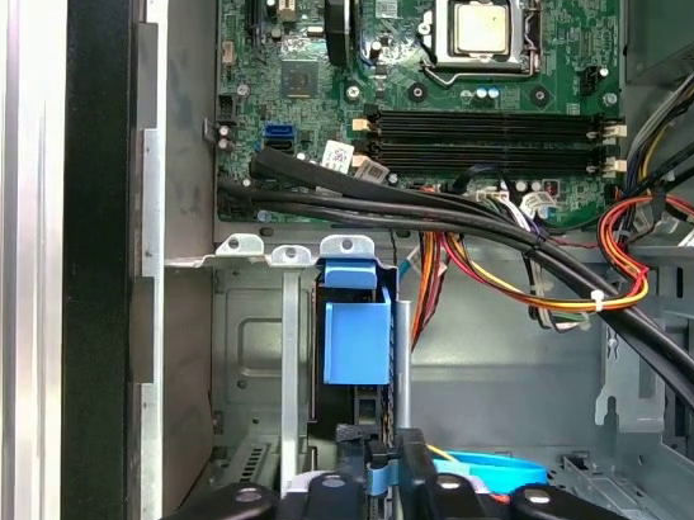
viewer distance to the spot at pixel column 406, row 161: 0.29 m.
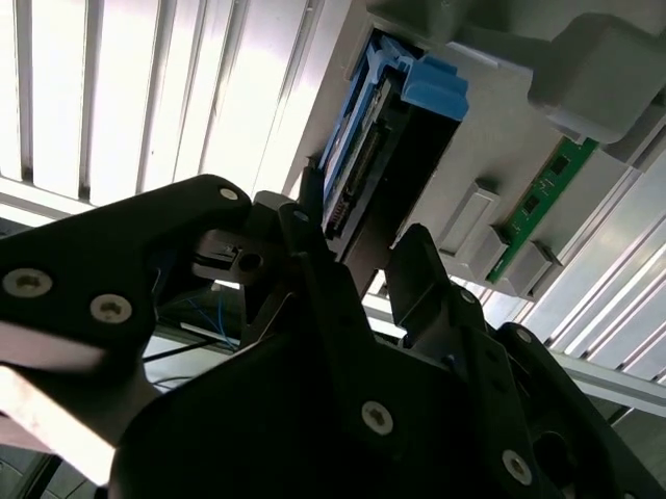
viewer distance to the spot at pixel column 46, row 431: 0.06 m.
